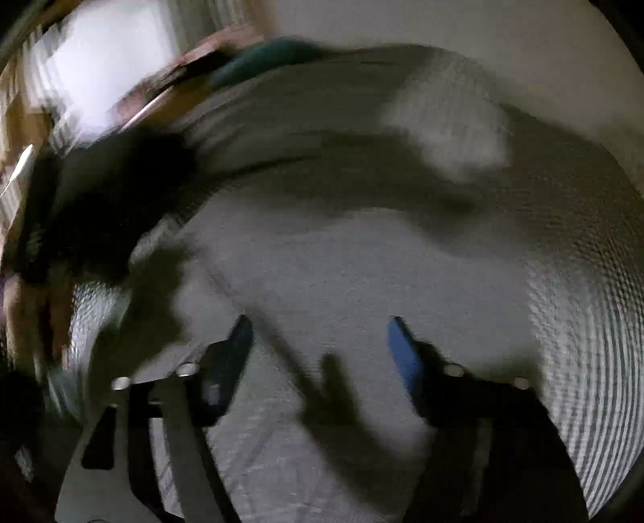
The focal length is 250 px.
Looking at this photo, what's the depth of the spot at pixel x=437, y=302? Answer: It's roughly 17.6 cm from the lens.
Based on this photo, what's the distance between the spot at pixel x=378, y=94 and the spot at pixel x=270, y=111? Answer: ~20.5 cm
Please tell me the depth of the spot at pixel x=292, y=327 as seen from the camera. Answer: I'd say 19.3 cm.
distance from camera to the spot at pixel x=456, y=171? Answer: Maybe 24.7 cm.
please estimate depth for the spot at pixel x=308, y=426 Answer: Somewhere near 13.7 cm.
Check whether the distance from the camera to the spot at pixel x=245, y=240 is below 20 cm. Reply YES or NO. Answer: NO
